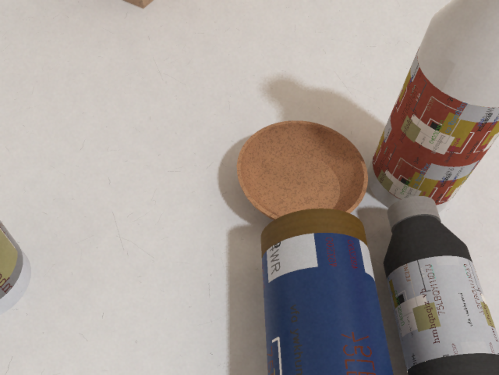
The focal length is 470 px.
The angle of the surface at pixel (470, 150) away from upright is 0 degrees.
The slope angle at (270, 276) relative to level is 67 degrees.
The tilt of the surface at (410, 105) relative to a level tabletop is 90 degrees.
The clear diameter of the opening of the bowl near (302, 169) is 82 mm.
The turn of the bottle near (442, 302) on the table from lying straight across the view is 88 degrees.
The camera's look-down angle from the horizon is 55 degrees.
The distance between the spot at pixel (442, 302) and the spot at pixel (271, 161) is 150 mm.
